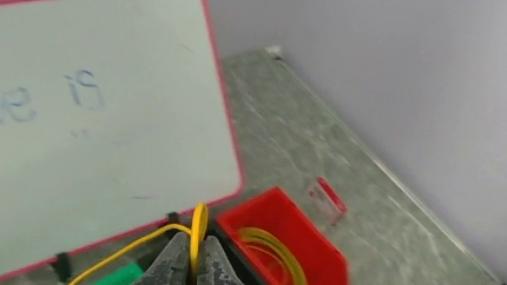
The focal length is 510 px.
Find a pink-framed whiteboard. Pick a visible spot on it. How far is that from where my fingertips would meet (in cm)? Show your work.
Where the fingertips would meet: pixel (197, 242), depth ~ 14.9 cm
Pink-framed whiteboard: pixel (44, 111), depth ~ 58.4 cm
Ahead = object depth - fingertip depth = 58.4 - 14.9 = 43.5 cm
Right of the fingertips ~ -19.4 cm
Down from the fingertips ~ -9.9 cm
Total distance = sqrt(ahead**2 + right**2 + down**2) = sqrt(43.5**2 + (-19.4)**2 + (-9.9)**2) = 48.6 cm
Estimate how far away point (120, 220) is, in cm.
63.8
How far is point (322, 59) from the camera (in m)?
1.02
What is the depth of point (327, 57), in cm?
100.7
